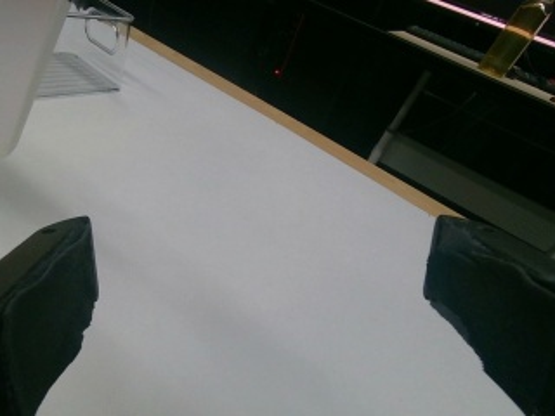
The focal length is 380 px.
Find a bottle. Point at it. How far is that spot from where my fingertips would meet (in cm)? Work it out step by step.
Where the fingertips would meet: at (258, 229), depth ≈ 11.2 cm
Bottle: at (526, 21), depth ≈ 96.9 cm
Forward = object depth − fingertip depth = 96.9 − 11.2 = 85.7 cm
Right of the fingertips ≈ 76.3 cm
Down from the fingertips ≈ -48.9 cm
Distance = √(forward² + right² + down²) = √(85.7² + 76.3² + (-48.9)²) = 124.7 cm
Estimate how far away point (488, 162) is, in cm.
150.0
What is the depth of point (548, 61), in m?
1.249
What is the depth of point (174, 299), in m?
0.208
